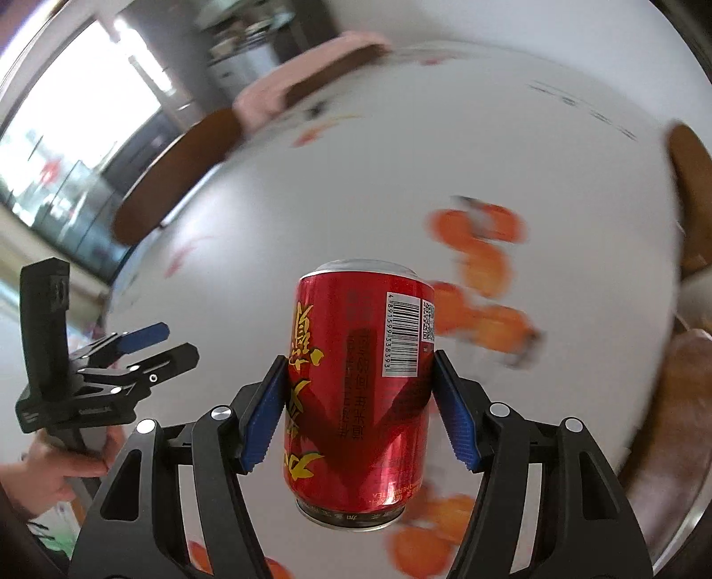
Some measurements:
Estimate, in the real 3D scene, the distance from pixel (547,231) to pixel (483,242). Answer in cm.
8.0
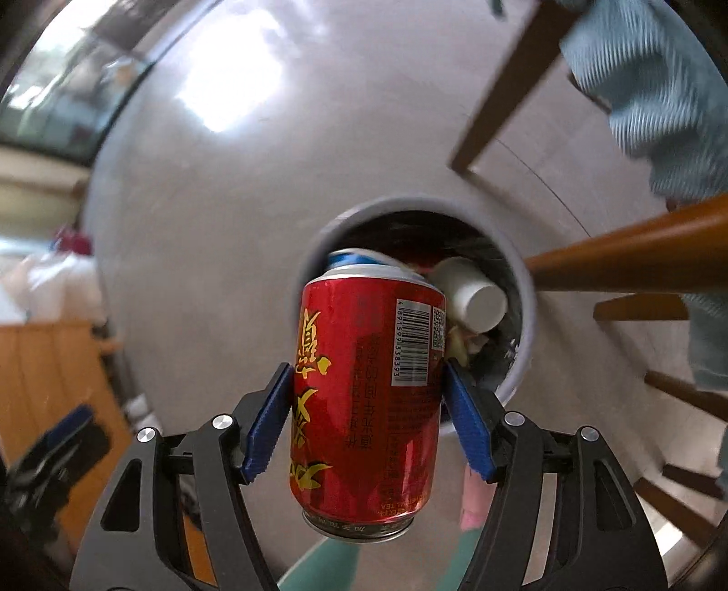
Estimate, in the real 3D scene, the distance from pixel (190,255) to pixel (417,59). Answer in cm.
70.7
